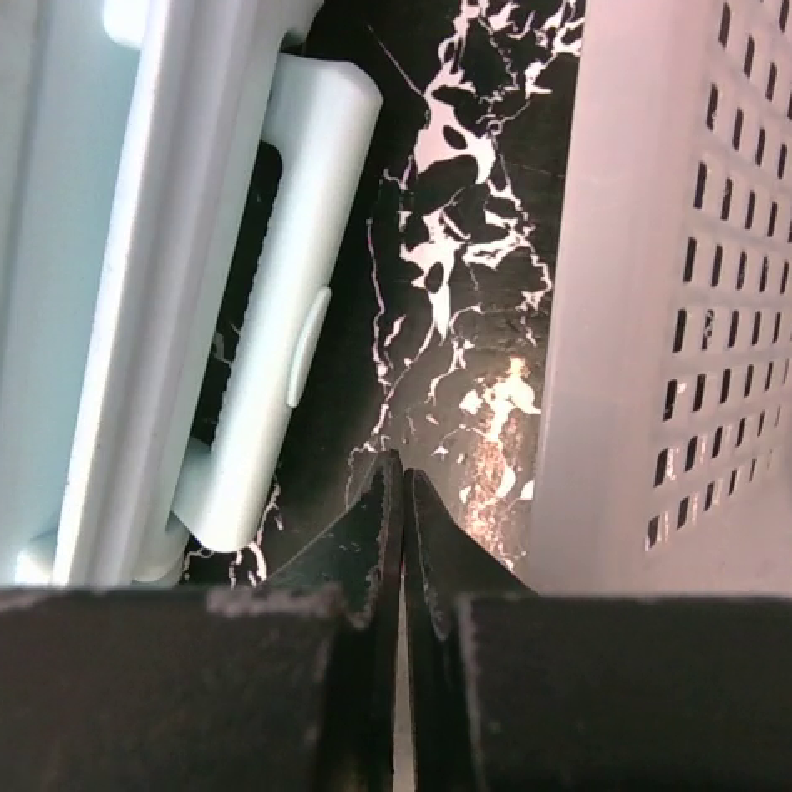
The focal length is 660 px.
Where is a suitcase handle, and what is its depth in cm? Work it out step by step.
Position in the image: (289, 341)
Edge pixels: (218, 550), (333, 62)
Span in the image = sqrt((333 - 218)^2 + (550 - 62)^2) = 501 px
Real span ≈ 16.2 cm
Depth = focal length * real span / span in the image = 660 * 16.2 / 501 = 21.3 cm
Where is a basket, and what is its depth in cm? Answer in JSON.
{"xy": [672, 324], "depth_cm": 9.5}
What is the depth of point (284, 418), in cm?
22.0
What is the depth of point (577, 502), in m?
0.091
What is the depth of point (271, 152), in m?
0.203
